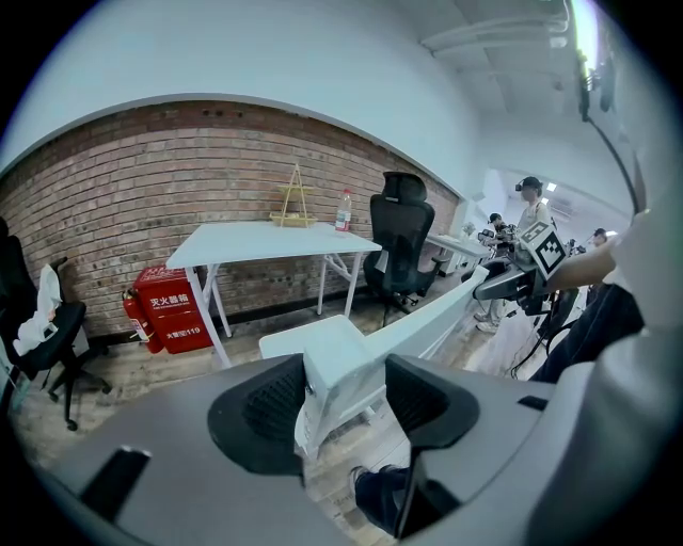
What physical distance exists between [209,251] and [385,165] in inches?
56.40

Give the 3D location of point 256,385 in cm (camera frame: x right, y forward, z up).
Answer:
(-4.1, 6.2, -5.2)

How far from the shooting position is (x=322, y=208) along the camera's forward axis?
1111 mm

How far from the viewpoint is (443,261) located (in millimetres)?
1081

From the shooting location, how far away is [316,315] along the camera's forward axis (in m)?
1.364

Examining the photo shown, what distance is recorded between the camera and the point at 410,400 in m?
0.079

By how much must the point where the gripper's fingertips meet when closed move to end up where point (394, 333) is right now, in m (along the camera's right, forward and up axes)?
(0.030, 0.007, 0.009)

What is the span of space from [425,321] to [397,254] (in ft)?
3.309

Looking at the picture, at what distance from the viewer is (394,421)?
0.659 metres

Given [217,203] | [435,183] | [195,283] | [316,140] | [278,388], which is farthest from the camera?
[435,183]

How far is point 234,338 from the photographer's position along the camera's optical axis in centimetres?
96.3

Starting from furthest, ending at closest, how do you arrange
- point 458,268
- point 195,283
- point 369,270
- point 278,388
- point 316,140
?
point 458,268 → point 369,270 → point 316,140 → point 195,283 → point 278,388

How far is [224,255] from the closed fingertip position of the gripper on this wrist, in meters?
0.469

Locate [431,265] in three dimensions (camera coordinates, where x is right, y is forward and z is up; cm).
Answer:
(150.9, 259.7, 18.7)

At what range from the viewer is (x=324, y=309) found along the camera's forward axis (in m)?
1.434

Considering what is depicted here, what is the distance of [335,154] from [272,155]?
432mm

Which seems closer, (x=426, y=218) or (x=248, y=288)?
(x=426, y=218)

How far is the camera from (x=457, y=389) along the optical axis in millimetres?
56

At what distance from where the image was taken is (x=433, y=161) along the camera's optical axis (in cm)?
135.5

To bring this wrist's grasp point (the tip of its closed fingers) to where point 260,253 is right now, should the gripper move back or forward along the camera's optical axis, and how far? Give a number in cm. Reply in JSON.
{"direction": "forward", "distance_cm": 34.1}

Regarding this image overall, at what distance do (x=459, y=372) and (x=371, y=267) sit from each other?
119.1 cm

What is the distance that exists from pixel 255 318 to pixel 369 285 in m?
0.952

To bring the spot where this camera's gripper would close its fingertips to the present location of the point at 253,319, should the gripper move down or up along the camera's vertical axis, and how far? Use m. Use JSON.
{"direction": "down", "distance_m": 0.290}

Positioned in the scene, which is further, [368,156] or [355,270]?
[368,156]

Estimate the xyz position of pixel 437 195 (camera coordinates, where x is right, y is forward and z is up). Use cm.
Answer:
(122.5, 184.4, 106.4)

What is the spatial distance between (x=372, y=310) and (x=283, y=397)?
58.87 inches

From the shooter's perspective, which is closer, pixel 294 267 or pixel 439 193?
pixel 294 267
